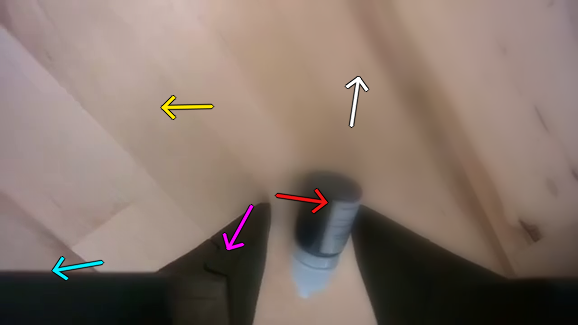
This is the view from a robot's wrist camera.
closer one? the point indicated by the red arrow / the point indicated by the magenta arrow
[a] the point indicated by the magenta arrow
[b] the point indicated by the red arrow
a
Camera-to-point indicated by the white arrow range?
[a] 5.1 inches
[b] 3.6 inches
b
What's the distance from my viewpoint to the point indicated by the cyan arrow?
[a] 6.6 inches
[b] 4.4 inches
b
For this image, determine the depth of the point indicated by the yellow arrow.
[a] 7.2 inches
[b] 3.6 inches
b
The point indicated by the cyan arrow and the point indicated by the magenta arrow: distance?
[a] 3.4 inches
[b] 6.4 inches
a
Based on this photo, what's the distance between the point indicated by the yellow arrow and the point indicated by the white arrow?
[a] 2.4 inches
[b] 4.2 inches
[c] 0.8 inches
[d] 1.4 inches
a
